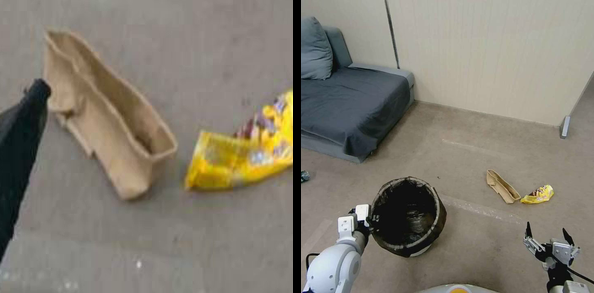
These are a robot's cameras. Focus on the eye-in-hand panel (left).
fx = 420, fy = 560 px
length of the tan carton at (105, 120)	20.4 cm.
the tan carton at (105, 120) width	9.3 cm.
